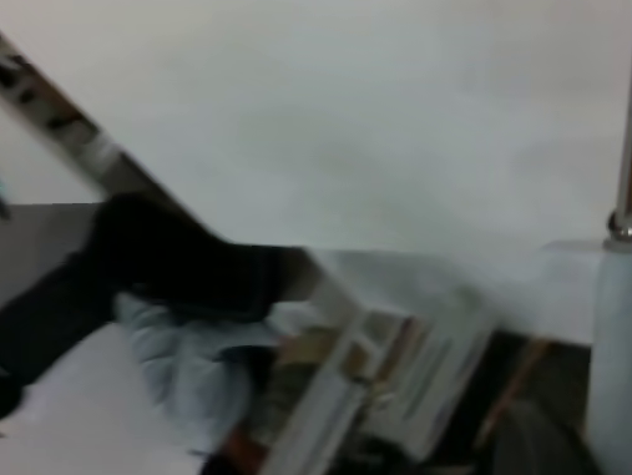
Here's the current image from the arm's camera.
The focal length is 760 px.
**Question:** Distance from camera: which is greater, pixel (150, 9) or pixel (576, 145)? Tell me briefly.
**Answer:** I'd go with pixel (150, 9).

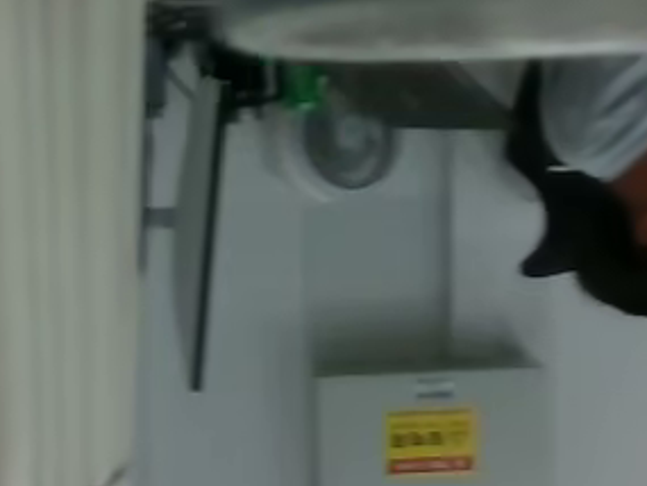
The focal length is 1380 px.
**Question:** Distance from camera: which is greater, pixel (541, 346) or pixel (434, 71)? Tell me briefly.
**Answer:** I'd go with pixel (541, 346).

